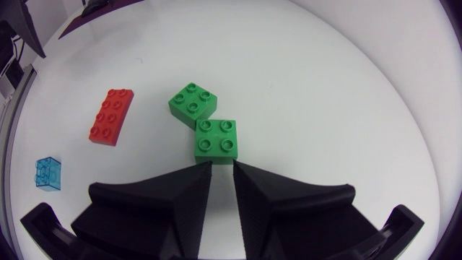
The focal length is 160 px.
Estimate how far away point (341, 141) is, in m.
0.15
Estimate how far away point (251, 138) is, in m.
0.15
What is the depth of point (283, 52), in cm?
23.3
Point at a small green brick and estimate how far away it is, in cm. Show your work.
Pixel: (193, 103)
Edge pixels: (179, 118), (207, 91)
Apparent span = sqrt((207 - 179)^2 + (118 - 91)^2) = 39 px
Physical span: about 3.4 cm
Distance = focal length * physical span / apparent span = 160 * 3.4 / 39 = 13.9 cm
